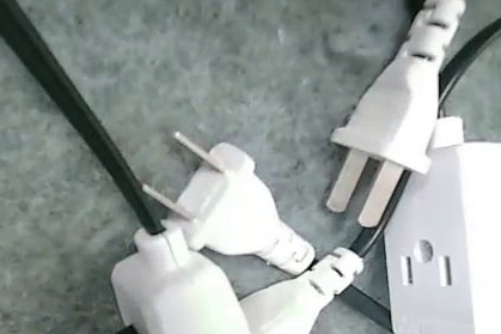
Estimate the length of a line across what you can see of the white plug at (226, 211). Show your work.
Real size ≈ 2.4 cm
Edges: (188, 241), (263, 184)
Size in pixels = √((263 - 188)² + (241 - 184)²) = 94 px
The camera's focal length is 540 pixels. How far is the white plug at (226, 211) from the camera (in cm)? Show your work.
Distance = focal length · real size / size in pixels = 540 · 2.4 / 94 = 13.8 cm
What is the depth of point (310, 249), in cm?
15.5
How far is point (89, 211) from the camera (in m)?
0.131
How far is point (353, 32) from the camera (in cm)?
13.9
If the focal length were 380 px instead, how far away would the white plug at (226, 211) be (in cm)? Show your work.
Distance = focal length · real size / size in pixels = 380 · 2.4 / 94 = 9.7 cm
